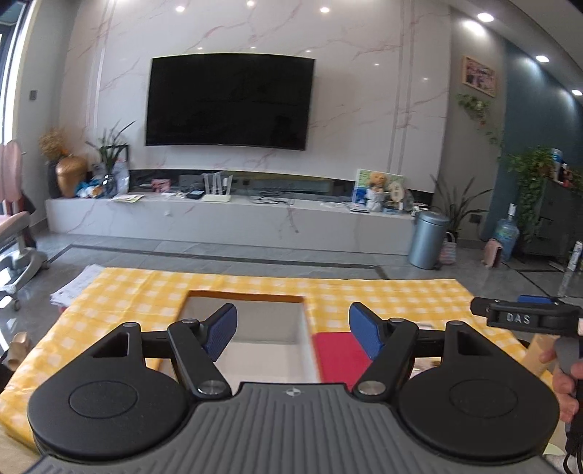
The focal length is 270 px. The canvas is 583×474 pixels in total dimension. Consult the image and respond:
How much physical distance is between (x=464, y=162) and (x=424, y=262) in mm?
1052

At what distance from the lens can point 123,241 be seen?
171.8 cm

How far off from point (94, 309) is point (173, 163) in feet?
5.305

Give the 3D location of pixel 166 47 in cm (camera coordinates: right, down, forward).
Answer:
(-94.8, -147.6, 149.4)

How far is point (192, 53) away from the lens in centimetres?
154.3

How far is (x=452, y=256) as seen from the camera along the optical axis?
1873 mm

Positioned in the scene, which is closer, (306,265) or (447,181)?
(306,265)

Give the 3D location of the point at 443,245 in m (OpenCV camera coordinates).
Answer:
(1.159, 0.021, 1.859)

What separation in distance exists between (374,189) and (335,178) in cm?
30.7

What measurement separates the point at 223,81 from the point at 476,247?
270.7 centimetres

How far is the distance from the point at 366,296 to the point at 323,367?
15.70 inches

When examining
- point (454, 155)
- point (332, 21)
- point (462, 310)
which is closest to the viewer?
point (462, 310)

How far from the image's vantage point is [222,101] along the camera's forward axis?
5.354 feet

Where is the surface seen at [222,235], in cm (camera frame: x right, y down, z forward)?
(-48.3, -5.2, 183.6)

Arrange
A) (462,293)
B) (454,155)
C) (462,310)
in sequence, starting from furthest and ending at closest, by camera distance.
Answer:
(454,155) > (462,293) > (462,310)

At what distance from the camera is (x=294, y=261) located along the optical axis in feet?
5.686

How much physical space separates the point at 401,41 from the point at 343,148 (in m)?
1.062

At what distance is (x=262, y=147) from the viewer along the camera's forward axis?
1780 mm

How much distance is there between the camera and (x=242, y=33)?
1.520 meters

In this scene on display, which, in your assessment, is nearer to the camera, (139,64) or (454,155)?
(139,64)

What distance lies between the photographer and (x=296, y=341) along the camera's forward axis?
501 mm

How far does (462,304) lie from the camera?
0.671m

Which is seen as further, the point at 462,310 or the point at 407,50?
the point at 407,50
